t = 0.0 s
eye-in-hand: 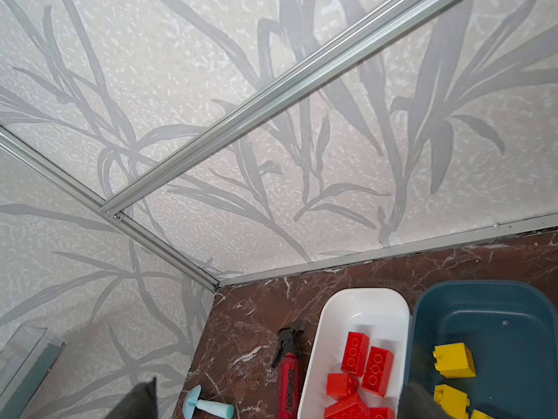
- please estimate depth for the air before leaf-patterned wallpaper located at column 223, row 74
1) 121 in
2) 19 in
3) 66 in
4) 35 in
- 2)
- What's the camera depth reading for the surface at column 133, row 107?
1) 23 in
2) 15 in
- 1)
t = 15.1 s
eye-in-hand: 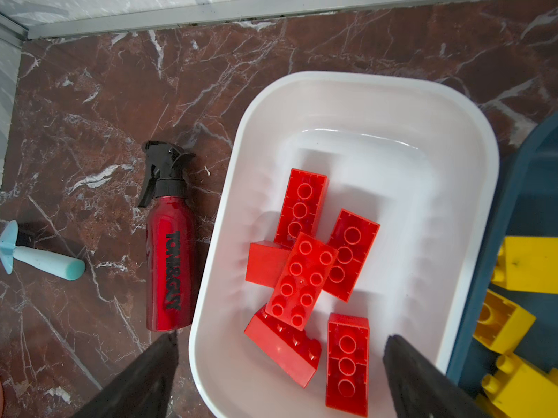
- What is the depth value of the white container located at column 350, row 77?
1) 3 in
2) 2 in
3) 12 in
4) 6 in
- 4)
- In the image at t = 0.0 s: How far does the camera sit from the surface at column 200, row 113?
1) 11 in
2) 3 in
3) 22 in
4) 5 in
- 3)
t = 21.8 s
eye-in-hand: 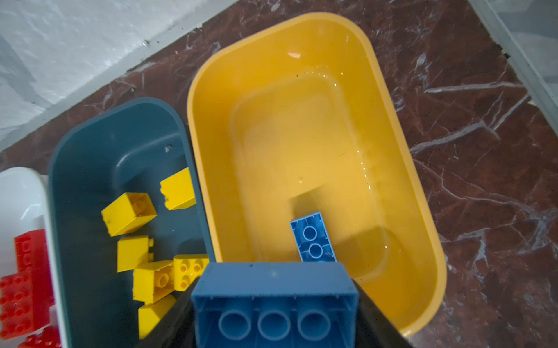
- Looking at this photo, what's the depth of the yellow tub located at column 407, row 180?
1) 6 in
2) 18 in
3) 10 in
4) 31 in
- 1)
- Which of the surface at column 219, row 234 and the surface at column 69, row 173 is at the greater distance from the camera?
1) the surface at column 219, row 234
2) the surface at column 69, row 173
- 2)
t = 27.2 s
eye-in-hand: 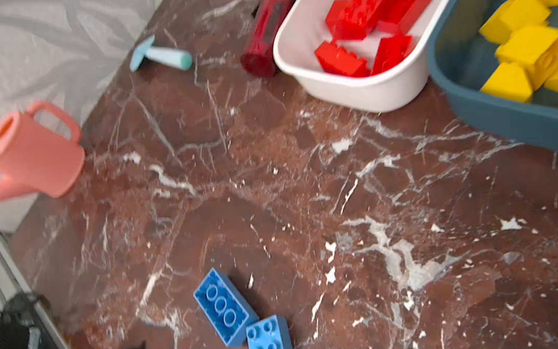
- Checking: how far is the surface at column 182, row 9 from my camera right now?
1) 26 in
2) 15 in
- 1)
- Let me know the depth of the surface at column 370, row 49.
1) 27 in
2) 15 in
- 2)
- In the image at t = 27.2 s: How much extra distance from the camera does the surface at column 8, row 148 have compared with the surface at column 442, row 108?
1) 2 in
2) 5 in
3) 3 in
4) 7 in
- 4)
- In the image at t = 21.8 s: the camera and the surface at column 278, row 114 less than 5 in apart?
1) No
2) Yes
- 1)
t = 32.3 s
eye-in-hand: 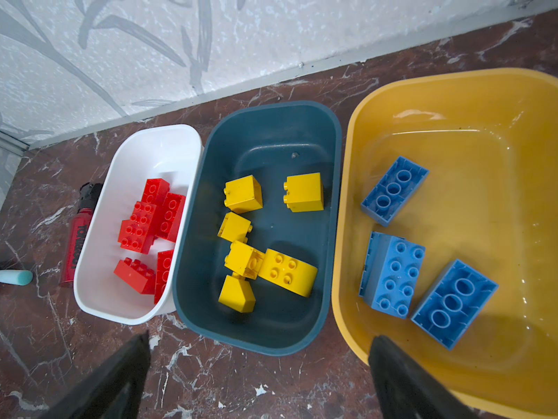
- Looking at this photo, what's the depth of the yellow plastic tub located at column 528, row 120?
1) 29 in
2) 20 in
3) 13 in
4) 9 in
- 4)
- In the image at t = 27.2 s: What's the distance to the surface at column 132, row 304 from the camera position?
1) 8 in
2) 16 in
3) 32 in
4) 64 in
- 2)
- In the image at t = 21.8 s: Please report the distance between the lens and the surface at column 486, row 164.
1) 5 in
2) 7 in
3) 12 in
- 2)
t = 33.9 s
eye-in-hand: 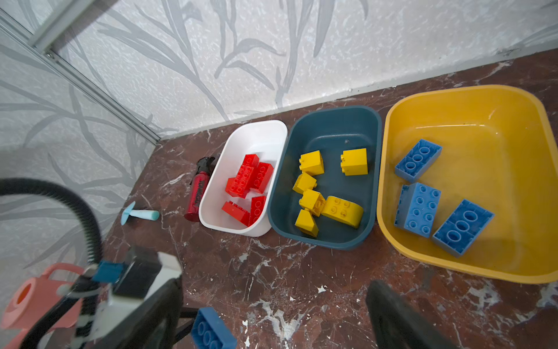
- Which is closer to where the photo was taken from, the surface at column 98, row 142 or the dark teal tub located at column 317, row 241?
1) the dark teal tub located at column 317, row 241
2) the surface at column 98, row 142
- 1)
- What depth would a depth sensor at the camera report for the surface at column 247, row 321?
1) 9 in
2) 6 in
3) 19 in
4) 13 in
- 4)
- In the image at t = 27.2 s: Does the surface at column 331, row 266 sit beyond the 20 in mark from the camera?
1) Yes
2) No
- 2)
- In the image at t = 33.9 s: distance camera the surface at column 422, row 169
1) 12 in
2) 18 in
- 1)
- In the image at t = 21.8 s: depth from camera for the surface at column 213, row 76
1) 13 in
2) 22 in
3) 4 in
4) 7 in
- 4)
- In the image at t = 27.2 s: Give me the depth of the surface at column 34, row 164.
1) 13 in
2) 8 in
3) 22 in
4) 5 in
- 3)
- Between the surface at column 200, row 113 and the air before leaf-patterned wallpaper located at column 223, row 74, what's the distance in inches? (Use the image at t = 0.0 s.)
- 4 in
